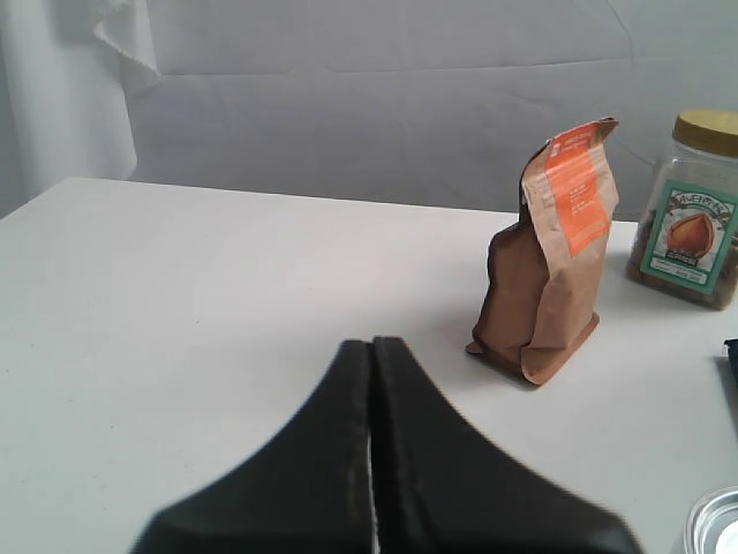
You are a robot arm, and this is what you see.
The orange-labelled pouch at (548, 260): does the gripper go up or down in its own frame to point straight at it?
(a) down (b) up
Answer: a
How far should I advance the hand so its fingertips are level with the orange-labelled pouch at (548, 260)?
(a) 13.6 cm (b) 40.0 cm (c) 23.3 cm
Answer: c
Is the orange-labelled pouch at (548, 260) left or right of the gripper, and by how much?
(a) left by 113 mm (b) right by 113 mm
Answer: b
